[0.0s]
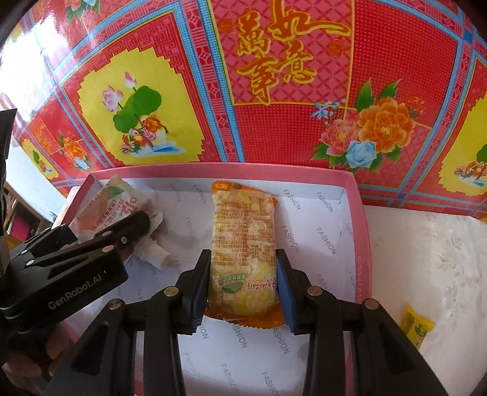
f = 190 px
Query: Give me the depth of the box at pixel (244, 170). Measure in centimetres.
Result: 14.2
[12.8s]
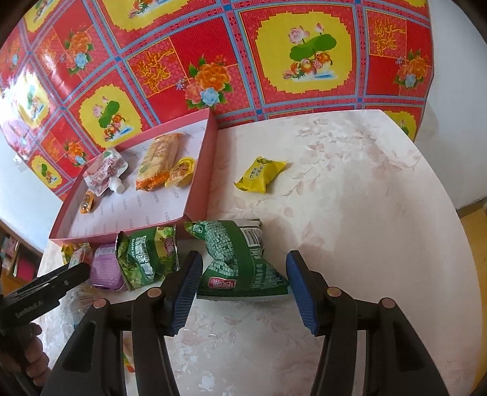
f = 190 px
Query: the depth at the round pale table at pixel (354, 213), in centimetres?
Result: 12.6
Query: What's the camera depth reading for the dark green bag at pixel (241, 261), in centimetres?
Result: 9.4
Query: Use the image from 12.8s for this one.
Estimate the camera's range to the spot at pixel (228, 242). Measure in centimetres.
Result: 9.9
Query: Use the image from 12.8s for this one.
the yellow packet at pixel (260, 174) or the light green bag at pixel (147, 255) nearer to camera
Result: light green bag
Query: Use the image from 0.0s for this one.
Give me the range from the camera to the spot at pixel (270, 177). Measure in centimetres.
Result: 14.0
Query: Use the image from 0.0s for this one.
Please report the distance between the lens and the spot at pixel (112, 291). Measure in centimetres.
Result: 12.2
